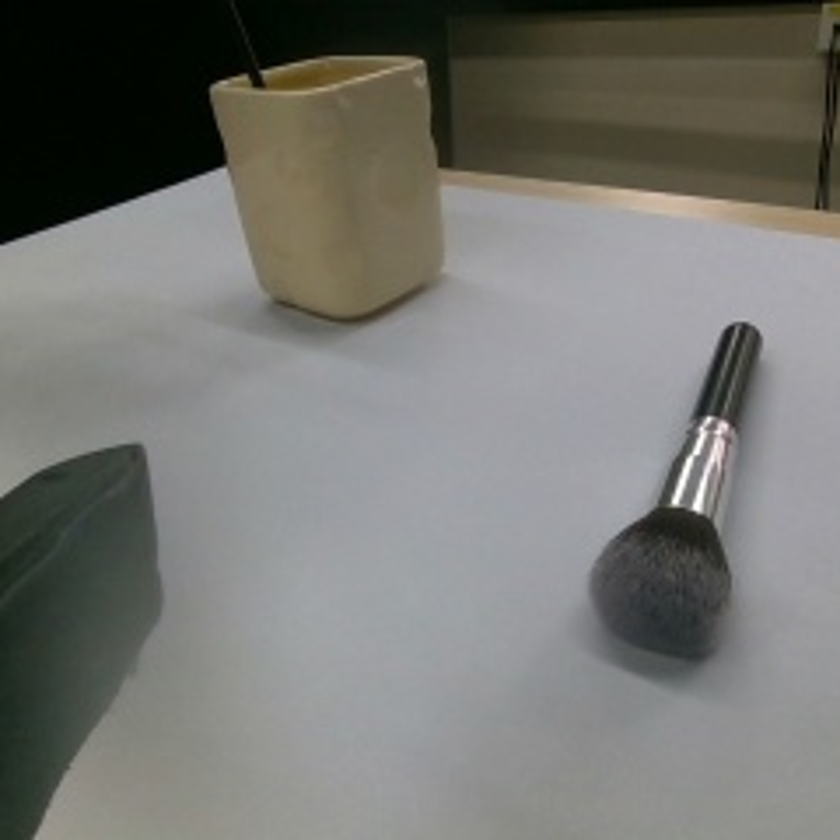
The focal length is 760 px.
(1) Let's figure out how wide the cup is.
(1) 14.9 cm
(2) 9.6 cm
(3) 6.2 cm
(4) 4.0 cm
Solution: 2
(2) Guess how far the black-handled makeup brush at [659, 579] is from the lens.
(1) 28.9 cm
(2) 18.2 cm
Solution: 2
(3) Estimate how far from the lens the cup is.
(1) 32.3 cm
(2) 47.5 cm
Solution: 1
